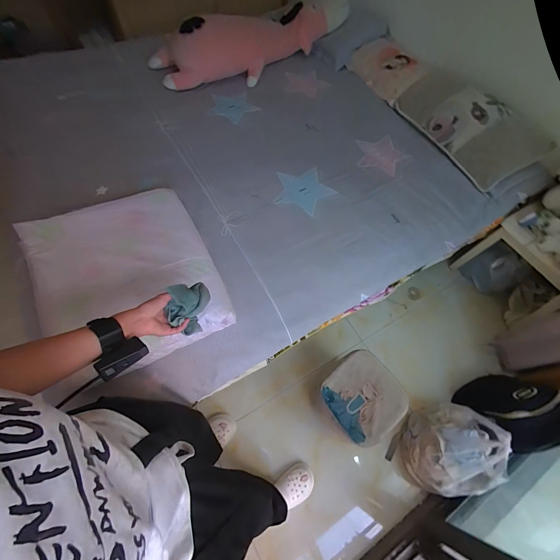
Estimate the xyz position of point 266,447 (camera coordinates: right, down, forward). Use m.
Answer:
(-0.054, 0.655, 1.142)

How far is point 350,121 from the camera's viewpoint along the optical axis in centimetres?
143.4

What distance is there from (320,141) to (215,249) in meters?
0.902

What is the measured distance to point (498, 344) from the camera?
124.3 cm

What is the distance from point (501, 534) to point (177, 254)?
1.991 metres

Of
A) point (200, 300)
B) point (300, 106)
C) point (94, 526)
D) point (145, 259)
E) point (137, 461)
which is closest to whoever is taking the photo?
point (94, 526)

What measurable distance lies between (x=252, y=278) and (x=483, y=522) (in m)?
1.277

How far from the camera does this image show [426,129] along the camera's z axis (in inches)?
47.77

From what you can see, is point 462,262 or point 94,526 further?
point 462,262

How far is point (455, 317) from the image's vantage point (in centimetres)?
144.9

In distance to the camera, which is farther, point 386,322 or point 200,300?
point 386,322

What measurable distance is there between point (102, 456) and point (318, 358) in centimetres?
107.5

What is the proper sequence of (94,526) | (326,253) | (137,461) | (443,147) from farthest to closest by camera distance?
(443,147)
(326,253)
(137,461)
(94,526)

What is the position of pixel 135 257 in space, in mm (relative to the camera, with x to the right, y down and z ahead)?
(-405, -64, 814)

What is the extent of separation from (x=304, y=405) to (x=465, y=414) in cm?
60.8

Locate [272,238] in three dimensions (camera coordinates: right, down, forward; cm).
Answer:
(-2.5, -15.0, 101.5)

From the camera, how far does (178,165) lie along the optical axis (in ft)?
3.632

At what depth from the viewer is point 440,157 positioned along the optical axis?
1164 millimetres

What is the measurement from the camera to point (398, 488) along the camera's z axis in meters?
1.153

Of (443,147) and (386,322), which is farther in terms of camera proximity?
(386,322)

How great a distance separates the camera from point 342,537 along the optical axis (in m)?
2.169

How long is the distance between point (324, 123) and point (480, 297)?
1.175m

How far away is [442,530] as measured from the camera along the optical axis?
3.126 ft
